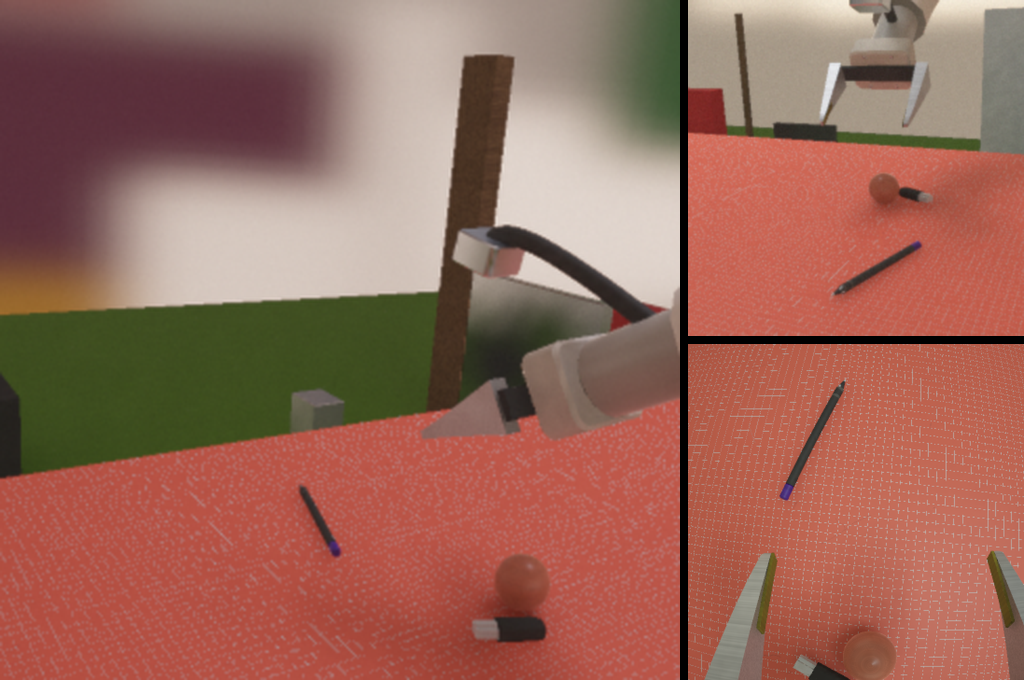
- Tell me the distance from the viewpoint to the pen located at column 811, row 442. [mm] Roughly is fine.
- 245 mm
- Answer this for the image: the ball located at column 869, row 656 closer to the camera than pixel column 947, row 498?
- yes
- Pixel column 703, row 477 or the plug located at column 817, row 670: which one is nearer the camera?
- the plug located at column 817, row 670
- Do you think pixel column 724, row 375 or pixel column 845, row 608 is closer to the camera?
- pixel column 845, row 608
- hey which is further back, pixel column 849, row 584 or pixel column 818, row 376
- pixel column 818, row 376
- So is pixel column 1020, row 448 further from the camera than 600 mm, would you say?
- no
